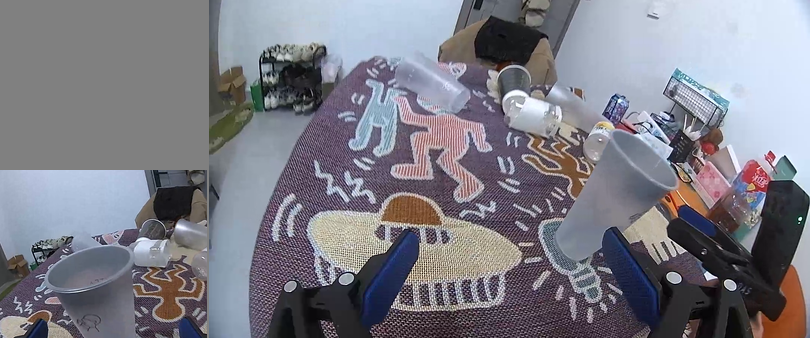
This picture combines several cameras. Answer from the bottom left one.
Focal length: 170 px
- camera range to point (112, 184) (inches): 69.2
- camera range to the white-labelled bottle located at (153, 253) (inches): 15.0
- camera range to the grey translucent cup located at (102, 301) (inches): 5.0
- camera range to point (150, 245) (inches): 15.5
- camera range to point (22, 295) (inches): 17.0
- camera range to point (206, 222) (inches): 20.3
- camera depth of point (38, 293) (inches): 17.4
